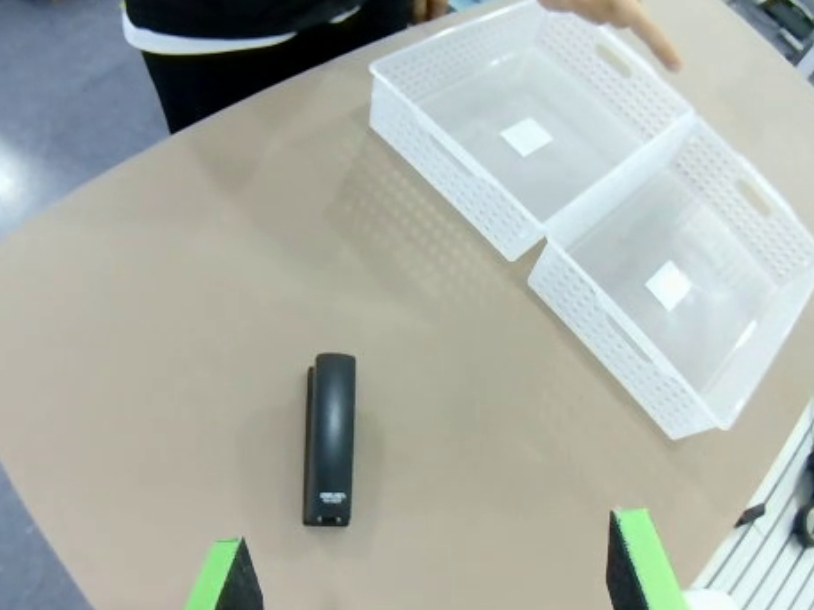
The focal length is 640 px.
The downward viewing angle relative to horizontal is 60°.
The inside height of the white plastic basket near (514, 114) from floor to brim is 7.2 cm.
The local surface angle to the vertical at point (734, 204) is 6°.
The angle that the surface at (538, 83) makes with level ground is 1°.
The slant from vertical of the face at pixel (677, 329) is 89°.
